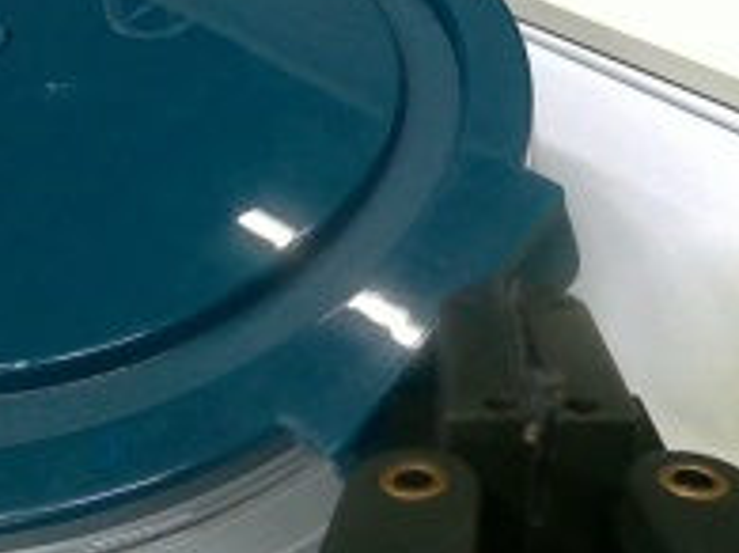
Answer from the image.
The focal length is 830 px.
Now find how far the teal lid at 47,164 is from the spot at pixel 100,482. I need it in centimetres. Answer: 6.6 centimetres
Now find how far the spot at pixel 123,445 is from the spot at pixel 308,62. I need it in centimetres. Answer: 8.4 centimetres
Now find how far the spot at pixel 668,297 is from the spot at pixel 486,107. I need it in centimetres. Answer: 7.0 centimetres
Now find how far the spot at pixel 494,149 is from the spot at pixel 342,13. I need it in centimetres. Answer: 5.4 centimetres
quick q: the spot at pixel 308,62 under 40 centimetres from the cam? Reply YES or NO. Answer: YES
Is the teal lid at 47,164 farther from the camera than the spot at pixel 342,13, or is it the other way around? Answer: the spot at pixel 342,13
